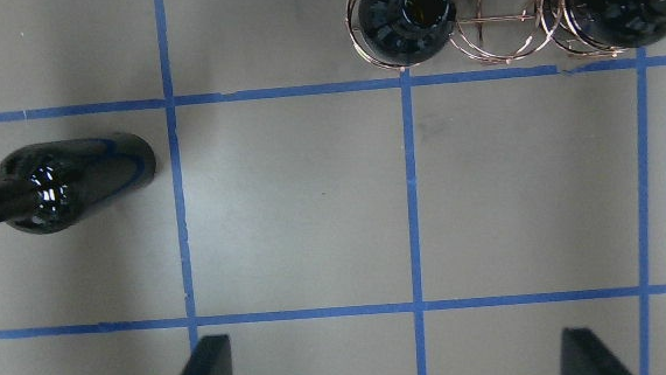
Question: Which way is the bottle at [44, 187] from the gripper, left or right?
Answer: From what I can see, left.

